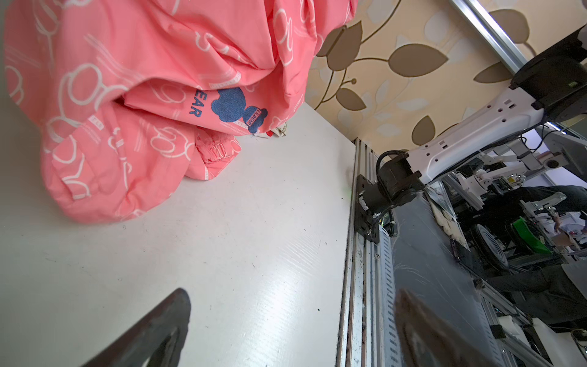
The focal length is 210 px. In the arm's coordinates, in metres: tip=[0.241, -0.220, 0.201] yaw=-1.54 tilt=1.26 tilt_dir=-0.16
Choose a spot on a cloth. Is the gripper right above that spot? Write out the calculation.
Cloth: pixel (139, 82)
Spot straight below the gripper: (200, 349)
Gap right in the picture: about -0.115 m
Gap up in the picture: about 0.128 m
Picture right, in the arm's axes = (cos(yaw), sin(yaw)) = (cos(-1.54), sin(-1.54)) = (0.031, -1.000)
Picture up, in the arm's axes = (-sin(yaw), cos(yaw)) = (1.000, 0.031)
Move = gap right * picture right + gap up * picture up = -0.115 * (0.031, -1.000) + 0.128 * (1.000, 0.031) = (0.124, 0.119) m
New position = tip + move = (0.241, -0.220) + (0.124, 0.119) = (0.365, -0.101) m
Distance to move = sqrt(0.124^2 + 0.119^2) = 0.172 m
Lined up (within 0.02 m)? 0.172 >= 0.02, so no
